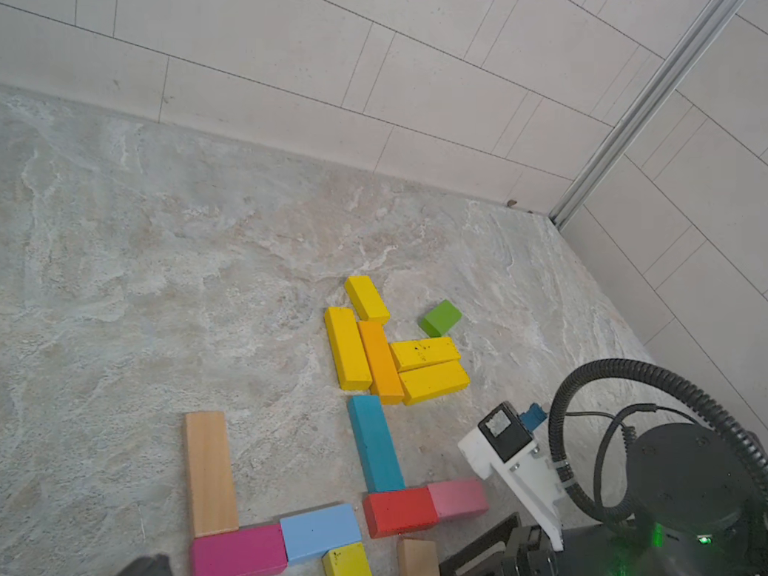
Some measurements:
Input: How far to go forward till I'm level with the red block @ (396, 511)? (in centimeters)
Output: Looks like 22.3 centimeters.
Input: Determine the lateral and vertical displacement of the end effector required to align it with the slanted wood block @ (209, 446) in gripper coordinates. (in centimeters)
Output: You'd move 14.7 centimeters left and 17.3 centimeters down.
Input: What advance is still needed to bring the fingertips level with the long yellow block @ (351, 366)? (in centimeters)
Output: Around 33.6 centimeters to go.
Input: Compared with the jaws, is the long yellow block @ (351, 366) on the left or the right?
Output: I'd say left.
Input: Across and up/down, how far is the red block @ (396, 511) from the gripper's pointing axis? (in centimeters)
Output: It's 1.0 centimeters left and 24.4 centimeters down.
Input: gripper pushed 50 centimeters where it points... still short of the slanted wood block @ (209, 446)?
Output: No
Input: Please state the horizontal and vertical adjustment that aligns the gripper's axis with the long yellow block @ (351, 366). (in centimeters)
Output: Go 5.5 centimeters left and 19.1 centimeters down.
